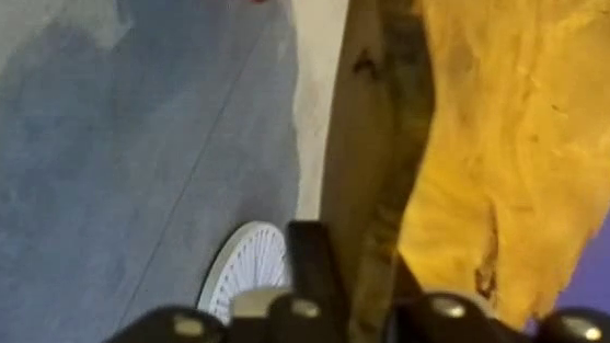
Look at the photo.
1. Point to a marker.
No marker in view, so I can't say.
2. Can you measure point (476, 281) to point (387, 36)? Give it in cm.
6.7 cm
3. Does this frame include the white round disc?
yes
